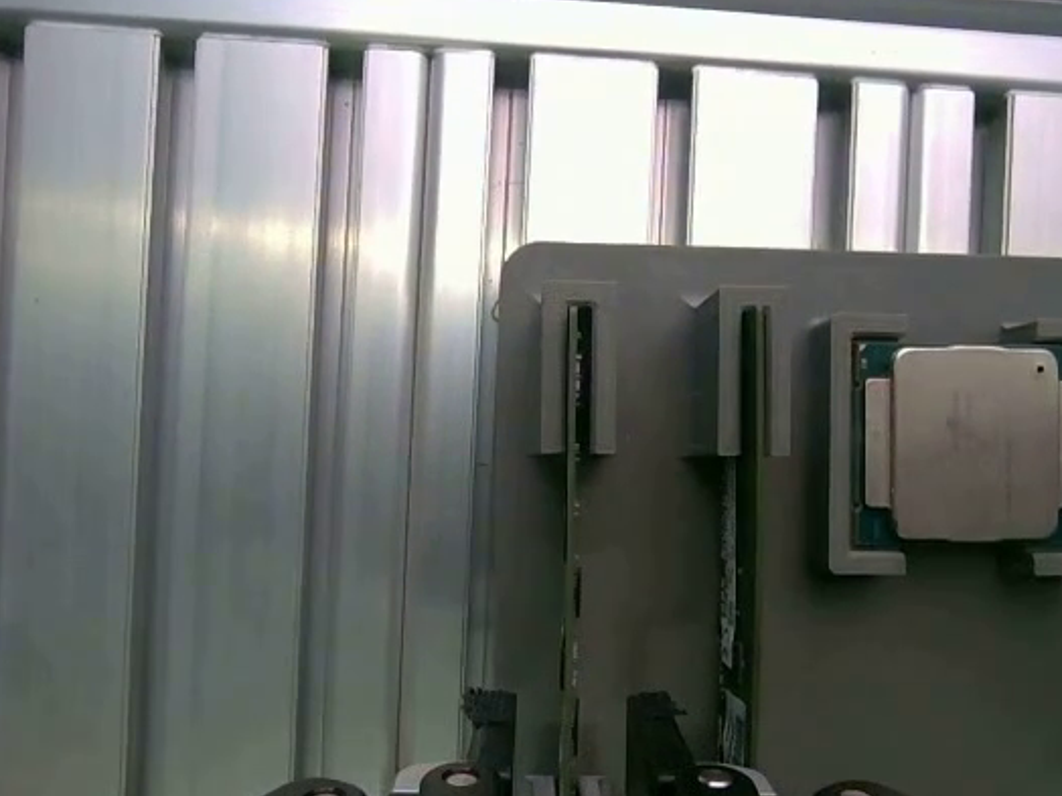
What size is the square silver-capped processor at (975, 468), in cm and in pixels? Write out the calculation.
Physical size ≈ 4.3 cm
Endpoints: (975, 347), (975, 541)
Size in the image = 541 − 347 = 194 px
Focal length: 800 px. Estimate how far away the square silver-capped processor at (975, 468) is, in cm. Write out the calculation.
Depth = focal length × physical size ÷ size in the image = 800 × 4.3 ÷ 194 = 17.7 cm
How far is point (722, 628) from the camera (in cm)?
18.0
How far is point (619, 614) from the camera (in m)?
0.185
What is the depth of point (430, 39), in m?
0.191
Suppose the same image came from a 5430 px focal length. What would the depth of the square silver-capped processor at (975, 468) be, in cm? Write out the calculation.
Depth = focal length × physical size ÷ size in the image = 5430 × 4.3 ÷ 194 = 120.4 cm
